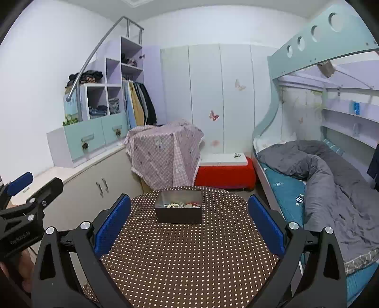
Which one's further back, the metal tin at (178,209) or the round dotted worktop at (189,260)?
The metal tin
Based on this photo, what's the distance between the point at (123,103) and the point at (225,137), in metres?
1.29 metres
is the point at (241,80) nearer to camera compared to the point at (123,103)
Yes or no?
No
